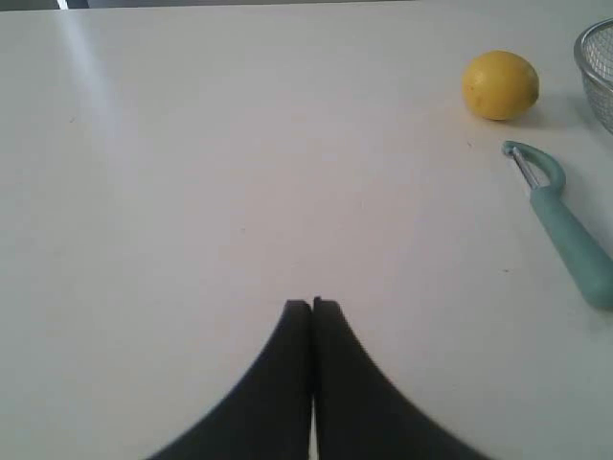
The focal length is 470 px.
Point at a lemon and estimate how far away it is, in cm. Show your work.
Location: (499, 84)
Endpoints: (500, 50), (500, 121)
Span in the image = 121 - 50 = 71 px
True span ≈ 5.9 cm
Distance from the camera = focal length * true span / span in the image = 470 * 5.9 / 71 = 39.1 cm
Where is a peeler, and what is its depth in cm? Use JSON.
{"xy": [565, 224], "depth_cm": 30.4}
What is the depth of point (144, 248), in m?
0.315
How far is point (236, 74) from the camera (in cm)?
51.6
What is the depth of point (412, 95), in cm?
46.7
